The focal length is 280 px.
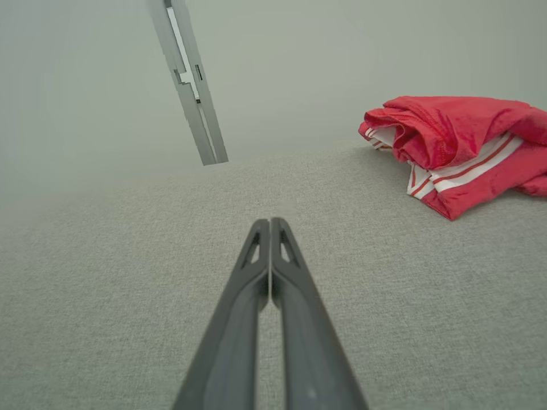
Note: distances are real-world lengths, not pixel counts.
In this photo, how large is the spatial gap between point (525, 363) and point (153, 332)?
9.78 inches

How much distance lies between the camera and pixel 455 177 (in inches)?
10.71

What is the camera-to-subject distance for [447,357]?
0.175m

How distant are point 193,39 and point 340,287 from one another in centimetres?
65.9

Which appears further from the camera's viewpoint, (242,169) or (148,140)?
(148,140)

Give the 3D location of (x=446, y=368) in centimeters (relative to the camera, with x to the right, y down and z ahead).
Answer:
(10.4, 9.8, 17.1)

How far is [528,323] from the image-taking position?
18.3cm

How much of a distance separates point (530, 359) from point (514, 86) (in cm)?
81.6

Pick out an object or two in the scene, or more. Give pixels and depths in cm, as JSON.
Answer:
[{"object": "garment", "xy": [470, 144], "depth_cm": 26.1}]

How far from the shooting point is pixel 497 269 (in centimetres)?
21.8

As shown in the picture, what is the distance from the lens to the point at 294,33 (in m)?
0.639

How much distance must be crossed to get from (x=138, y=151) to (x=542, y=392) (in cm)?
87.1

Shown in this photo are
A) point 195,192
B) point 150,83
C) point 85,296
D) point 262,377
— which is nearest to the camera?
point 262,377

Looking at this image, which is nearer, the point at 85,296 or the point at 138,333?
the point at 138,333

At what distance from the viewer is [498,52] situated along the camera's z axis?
674mm

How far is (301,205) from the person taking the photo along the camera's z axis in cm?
31.8

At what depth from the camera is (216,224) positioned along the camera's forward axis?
314mm

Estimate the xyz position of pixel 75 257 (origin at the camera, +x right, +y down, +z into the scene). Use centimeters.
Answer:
(-22.8, 6.0, 30.8)
